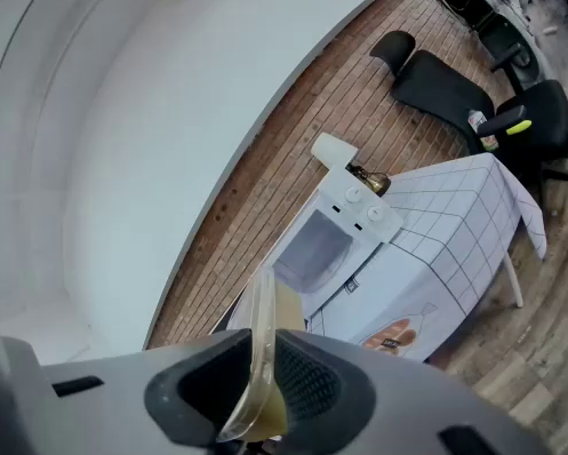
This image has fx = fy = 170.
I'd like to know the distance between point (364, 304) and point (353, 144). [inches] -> The straight-line distance between point (364, 304) and point (353, 144) is 31.6 inches.
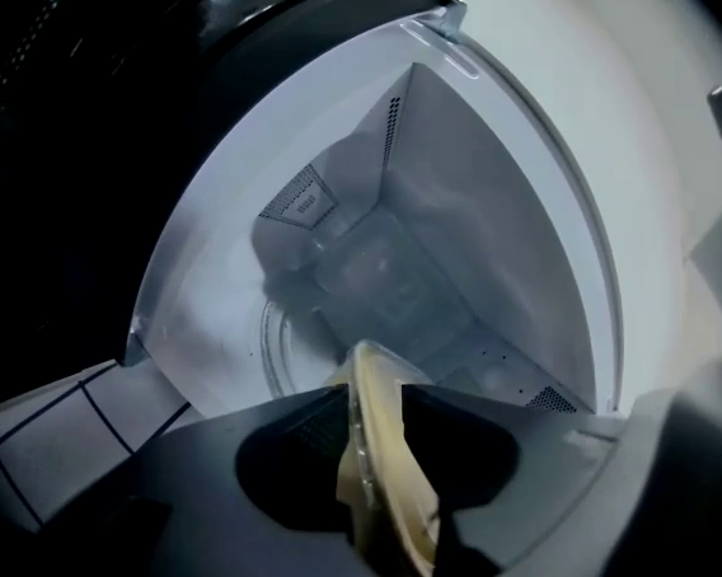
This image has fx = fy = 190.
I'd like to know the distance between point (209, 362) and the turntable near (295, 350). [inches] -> The straight-line distance between point (209, 362) and the turntable near (295, 350) is 2.9 inches.
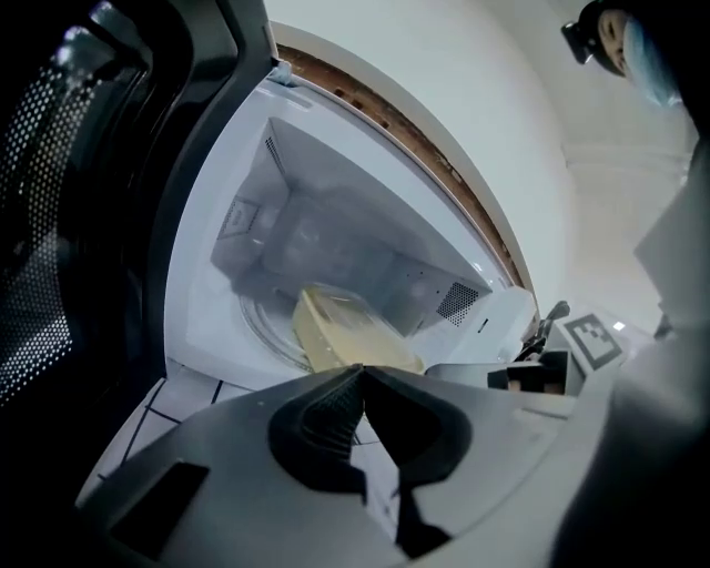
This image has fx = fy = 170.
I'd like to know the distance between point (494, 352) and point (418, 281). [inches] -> The straight-line distance between point (494, 352) and point (418, 281) is 6.8 inches.
